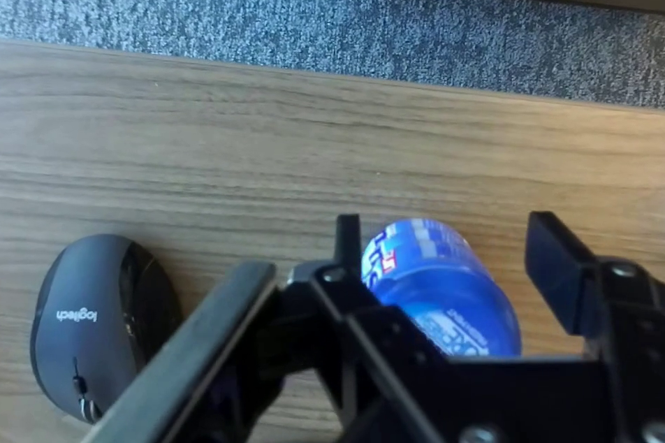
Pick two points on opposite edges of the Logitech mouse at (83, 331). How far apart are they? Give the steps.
Physical size ≈ 8.1 cm
Edges: (39, 384), (149, 254)
Apparent size = √((149 − 39)² + (384 − 254)²) = 170 px
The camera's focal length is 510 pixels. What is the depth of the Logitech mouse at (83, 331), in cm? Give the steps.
Depth = focal length × physical size ÷ apparent size = 510 × 8.1 ÷ 170 = 24.3 cm
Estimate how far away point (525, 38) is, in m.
0.949
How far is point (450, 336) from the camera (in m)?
0.155
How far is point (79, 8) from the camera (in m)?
0.990
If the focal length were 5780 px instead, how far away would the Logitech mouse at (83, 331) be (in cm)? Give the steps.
Depth = focal length × physical size ÷ apparent size = 5780 × 8.1 ÷ 170 = 275.4 cm
